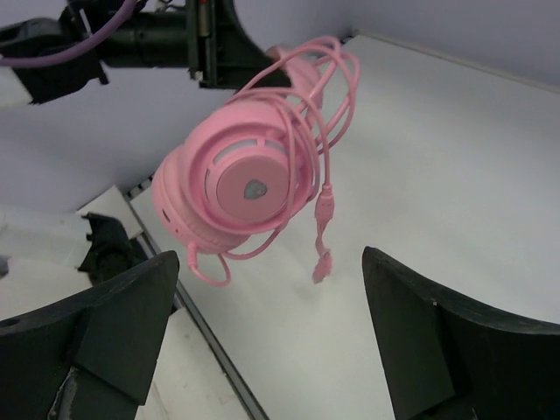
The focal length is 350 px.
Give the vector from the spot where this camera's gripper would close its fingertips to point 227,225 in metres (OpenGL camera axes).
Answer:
(-0.035, 0.010, -0.106)

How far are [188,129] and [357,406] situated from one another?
65.6 centimetres

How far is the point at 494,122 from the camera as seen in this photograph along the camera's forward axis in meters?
0.587

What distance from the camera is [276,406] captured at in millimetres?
426

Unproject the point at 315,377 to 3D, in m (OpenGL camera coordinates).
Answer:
(0.042, -0.208, -0.433)

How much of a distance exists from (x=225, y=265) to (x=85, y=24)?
0.363m

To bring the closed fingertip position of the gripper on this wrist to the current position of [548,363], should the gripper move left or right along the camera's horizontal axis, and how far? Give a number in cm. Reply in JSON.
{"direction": "right", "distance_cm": 4.3}

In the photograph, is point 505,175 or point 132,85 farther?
point 132,85

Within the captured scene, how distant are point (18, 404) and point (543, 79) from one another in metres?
0.811

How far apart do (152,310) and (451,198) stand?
512mm

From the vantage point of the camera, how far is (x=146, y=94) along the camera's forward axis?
0.705 metres

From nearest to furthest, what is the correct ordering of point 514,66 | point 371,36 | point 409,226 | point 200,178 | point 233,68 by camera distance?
point 200,178, point 233,68, point 409,226, point 514,66, point 371,36

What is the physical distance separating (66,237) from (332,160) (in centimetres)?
44.0

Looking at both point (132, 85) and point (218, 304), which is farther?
point (132, 85)

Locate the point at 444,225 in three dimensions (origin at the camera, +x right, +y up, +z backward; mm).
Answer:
(238, -19, -504)

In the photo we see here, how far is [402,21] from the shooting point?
2.547ft

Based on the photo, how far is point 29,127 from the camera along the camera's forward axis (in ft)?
2.031

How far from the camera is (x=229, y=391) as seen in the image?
0.450m

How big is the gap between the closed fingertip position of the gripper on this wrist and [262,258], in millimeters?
413

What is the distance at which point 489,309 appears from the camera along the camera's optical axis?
82 millimetres

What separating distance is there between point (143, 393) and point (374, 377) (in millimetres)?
369

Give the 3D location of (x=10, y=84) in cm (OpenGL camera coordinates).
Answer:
(-25.2, 11.9, -31.8)

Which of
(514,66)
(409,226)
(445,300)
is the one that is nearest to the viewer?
(445,300)

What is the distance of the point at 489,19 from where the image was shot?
0.628 m

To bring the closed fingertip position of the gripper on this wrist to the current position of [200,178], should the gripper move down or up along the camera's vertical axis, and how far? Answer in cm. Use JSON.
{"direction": "up", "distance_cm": 4.2}

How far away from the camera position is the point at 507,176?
20.50 inches
